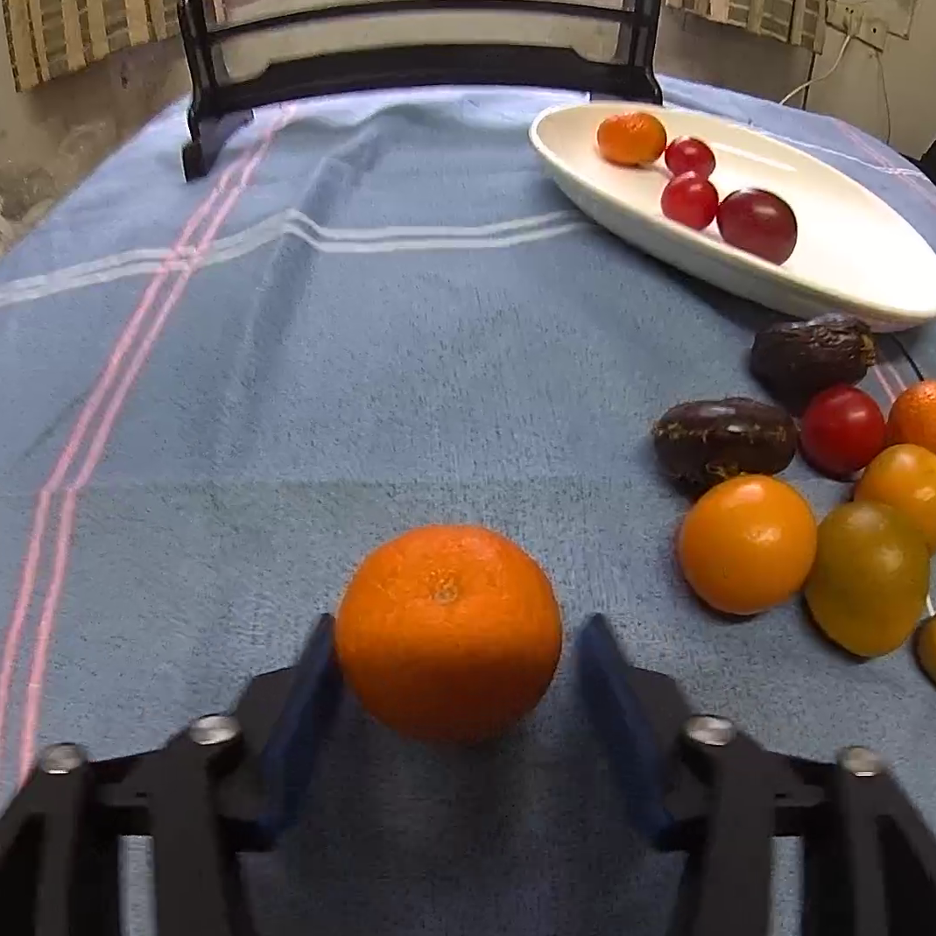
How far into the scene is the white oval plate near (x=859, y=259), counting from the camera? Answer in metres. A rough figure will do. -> 0.24 m
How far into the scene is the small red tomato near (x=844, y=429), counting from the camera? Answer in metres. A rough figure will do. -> 0.14 m
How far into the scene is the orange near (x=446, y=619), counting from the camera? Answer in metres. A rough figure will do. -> 0.09 m
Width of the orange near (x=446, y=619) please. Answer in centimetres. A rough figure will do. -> 4 cm
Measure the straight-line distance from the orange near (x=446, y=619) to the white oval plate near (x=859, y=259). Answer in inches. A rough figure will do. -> 13 in
